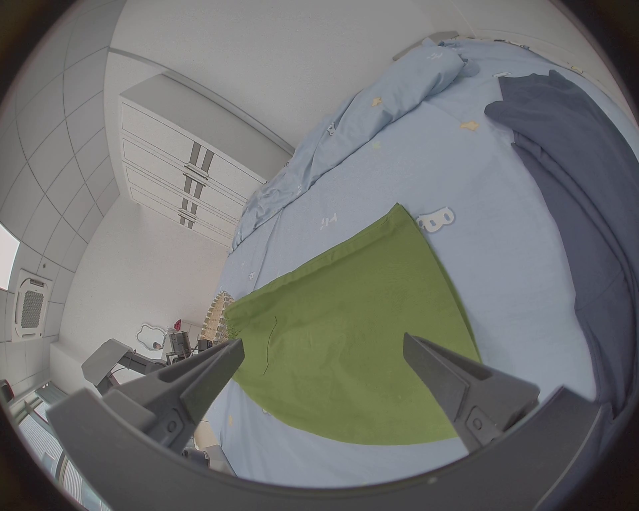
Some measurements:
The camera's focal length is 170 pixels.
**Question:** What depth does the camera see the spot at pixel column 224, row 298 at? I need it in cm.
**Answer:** 54.2 centimeters.

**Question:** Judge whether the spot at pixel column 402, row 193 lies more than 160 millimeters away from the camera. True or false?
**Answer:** True.

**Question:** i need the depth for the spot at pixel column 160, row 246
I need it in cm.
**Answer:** 204.6 centimeters.

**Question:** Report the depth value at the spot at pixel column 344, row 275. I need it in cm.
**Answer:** 25.6 centimeters.

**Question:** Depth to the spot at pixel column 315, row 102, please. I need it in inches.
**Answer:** 42.7 inches.

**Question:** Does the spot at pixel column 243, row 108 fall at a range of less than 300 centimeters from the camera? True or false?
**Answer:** True.

